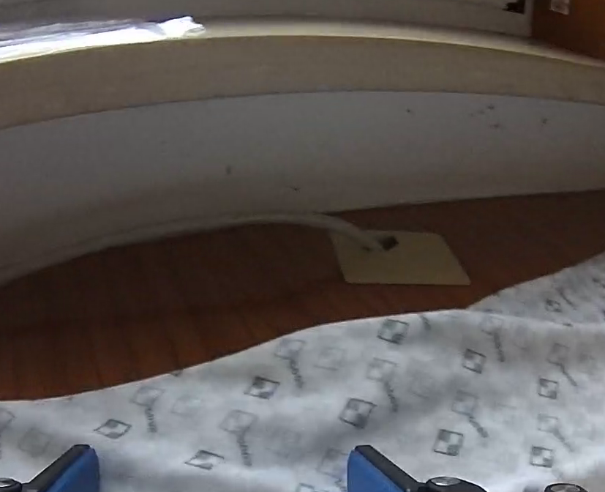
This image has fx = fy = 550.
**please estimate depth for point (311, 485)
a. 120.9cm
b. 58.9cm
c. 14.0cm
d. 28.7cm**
c

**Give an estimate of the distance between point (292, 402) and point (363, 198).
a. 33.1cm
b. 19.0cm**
b

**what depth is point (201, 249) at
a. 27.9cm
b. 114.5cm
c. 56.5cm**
a

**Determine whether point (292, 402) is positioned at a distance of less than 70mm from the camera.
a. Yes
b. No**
b

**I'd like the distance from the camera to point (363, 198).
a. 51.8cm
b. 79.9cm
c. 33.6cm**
c

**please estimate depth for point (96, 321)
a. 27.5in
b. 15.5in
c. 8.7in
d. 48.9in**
c

